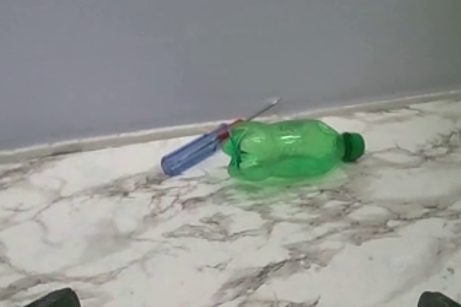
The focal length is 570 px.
The physical width of the green plastic bottle located at (289, 149) comes out to 6 cm.
The camera's distance to the green cap located at (352, 139) comes out to 64 cm.
